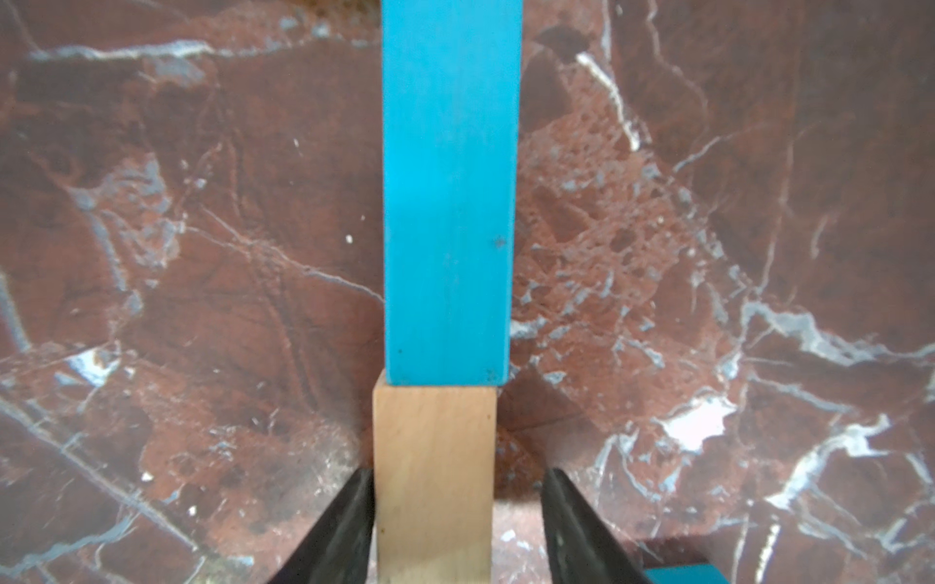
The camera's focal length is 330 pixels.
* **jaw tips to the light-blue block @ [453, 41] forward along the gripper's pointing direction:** 2.0 centimetres
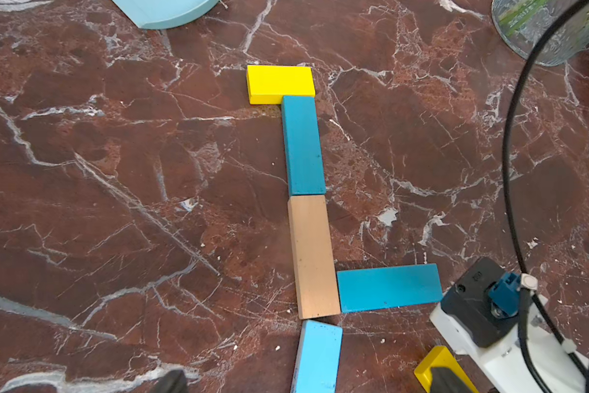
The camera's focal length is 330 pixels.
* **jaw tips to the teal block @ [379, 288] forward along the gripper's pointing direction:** 14.0 centimetres
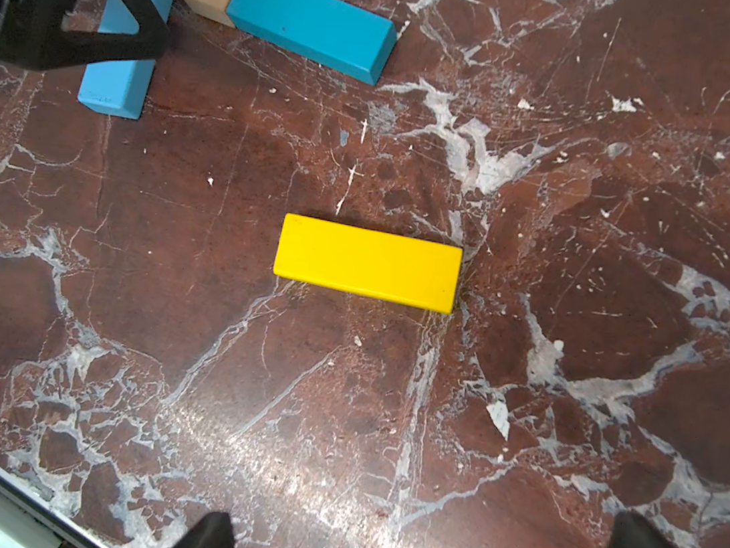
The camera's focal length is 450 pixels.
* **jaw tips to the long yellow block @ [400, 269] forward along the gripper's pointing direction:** 13.4 centimetres
